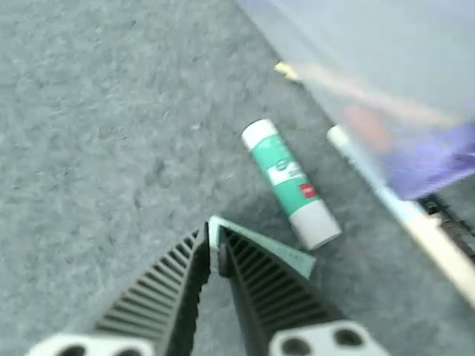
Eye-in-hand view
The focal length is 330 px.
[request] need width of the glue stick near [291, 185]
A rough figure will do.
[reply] 2 cm
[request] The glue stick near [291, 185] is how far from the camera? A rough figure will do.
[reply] Estimated at 18 cm.
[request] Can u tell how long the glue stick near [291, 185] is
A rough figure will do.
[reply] 8 cm end to end.
